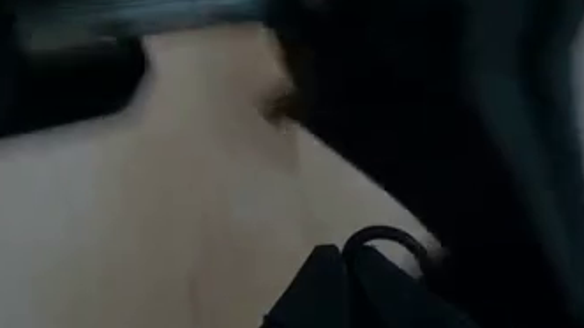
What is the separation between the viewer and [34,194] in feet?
0.673

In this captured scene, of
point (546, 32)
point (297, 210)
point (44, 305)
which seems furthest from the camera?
point (297, 210)

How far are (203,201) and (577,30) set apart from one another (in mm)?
147

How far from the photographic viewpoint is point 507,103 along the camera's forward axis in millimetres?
105

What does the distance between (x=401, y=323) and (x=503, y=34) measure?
0.184 ft

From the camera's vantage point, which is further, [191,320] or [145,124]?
[145,124]

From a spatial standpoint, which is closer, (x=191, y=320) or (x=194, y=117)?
(x=191, y=320)

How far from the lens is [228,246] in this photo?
0.214 m

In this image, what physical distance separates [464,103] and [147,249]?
0.138 m

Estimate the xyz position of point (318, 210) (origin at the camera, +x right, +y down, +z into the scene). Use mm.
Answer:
(11, 19, 235)

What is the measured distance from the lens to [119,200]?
0.213m

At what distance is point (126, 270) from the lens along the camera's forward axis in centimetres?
19.8

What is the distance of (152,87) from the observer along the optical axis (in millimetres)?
249

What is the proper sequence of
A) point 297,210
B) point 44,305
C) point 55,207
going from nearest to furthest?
1. point 44,305
2. point 55,207
3. point 297,210

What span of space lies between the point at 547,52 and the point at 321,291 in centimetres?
6.7

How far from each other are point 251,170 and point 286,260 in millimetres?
42

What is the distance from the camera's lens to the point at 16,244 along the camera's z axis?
19.3 cm

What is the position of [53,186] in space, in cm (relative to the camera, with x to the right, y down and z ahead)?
(-8.7, 0.8, 20.9)

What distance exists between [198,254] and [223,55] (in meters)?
0.105

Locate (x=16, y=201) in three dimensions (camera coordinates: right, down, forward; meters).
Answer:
(-0.097, 0.013, 0.202)

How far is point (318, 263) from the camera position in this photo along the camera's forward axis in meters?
0.095

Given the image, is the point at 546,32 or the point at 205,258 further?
the point at 205,258

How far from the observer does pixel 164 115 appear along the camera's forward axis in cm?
24.2
